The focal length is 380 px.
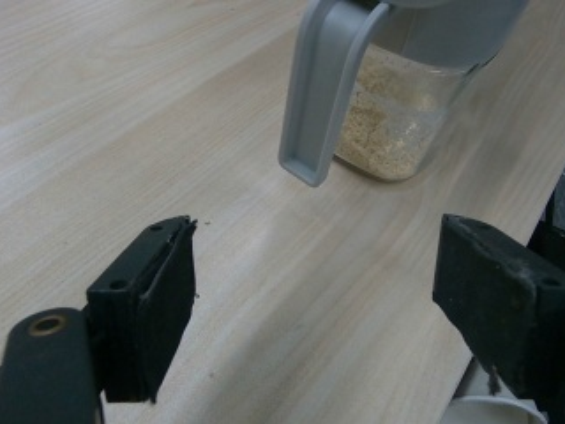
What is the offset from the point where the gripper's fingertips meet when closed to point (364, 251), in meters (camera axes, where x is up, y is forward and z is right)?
(-0.010, 0.056, 0.026)

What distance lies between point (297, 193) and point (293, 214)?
0.042 ft

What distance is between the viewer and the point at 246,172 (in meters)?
0.191

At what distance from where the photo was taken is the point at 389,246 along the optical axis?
0.171 metres

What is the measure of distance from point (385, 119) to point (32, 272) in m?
0.157

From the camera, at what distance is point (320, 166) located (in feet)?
0.489

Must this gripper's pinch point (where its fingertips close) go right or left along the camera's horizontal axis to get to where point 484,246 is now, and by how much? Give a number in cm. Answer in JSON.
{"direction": "right", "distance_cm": 3.2}

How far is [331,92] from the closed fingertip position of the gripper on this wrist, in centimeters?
5.1

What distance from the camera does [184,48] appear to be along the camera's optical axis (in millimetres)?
245

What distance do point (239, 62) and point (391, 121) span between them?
0.398 ft

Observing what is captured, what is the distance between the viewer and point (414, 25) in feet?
0.406

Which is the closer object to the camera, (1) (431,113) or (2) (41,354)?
(2) (41,354)

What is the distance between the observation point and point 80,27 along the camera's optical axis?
0.819 feet

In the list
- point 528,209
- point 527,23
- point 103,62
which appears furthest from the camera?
point 527,23

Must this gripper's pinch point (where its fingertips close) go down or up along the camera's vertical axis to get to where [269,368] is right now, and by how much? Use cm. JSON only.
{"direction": "down", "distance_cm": 4.9}

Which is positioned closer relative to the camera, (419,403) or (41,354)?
(41,354)

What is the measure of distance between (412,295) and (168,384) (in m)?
0.100

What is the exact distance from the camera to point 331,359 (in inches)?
5.59

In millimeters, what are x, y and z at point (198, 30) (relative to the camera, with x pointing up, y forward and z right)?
(122, 257, -56)

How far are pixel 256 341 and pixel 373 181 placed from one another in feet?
0.321

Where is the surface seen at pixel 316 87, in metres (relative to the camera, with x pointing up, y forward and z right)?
(0.043, 0.132, 0.012)

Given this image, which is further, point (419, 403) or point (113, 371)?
point (419, 403)

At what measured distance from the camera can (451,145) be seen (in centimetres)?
21.2

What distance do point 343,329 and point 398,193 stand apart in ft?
0.250

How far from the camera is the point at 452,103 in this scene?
158 millimetres

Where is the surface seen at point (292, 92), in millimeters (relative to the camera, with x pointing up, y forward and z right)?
(42, 136, 4)

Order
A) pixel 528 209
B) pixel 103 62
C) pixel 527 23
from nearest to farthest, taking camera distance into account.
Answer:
pixel 528 209 < pixel 103 62 < pixel 527 23
